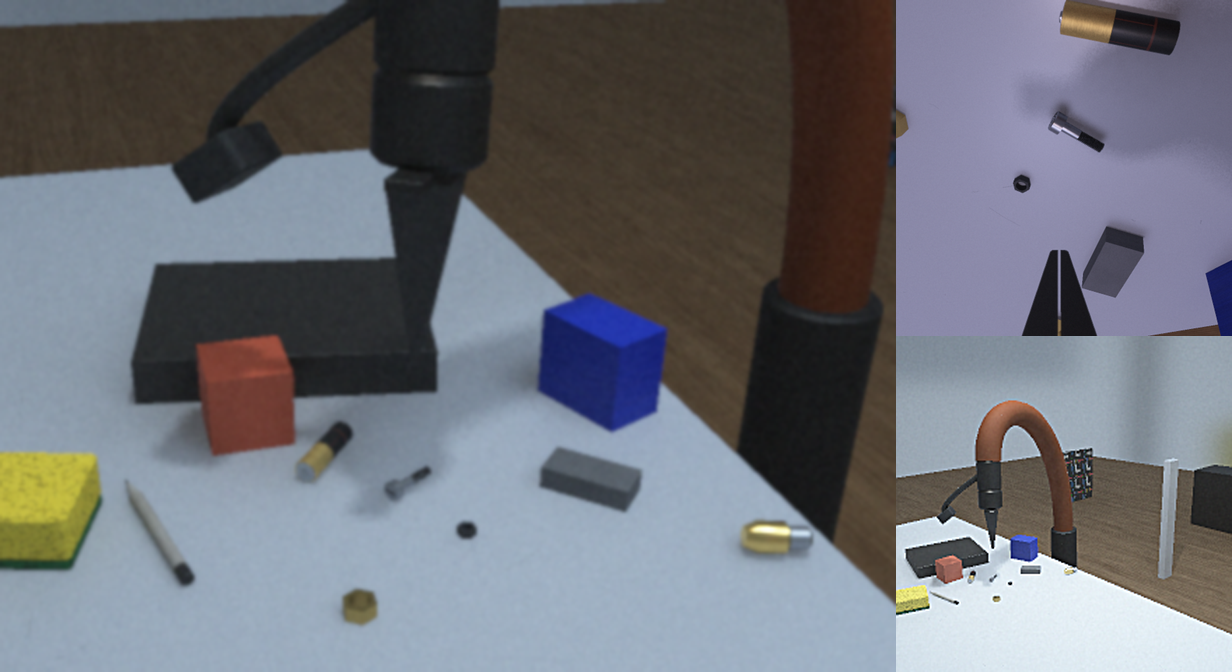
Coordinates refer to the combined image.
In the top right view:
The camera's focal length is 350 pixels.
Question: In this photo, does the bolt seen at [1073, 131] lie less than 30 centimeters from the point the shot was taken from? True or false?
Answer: true

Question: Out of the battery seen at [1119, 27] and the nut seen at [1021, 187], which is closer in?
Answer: the battery

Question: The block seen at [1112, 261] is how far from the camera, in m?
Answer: It's roughly 0.235 meters from the lens.

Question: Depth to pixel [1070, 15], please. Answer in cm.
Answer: The camera is 14.8 centimeters from pixel [1070, 15].

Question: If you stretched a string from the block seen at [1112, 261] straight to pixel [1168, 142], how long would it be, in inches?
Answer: The distance is about 3.6 inches.

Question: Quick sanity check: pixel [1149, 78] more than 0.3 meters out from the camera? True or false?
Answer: false

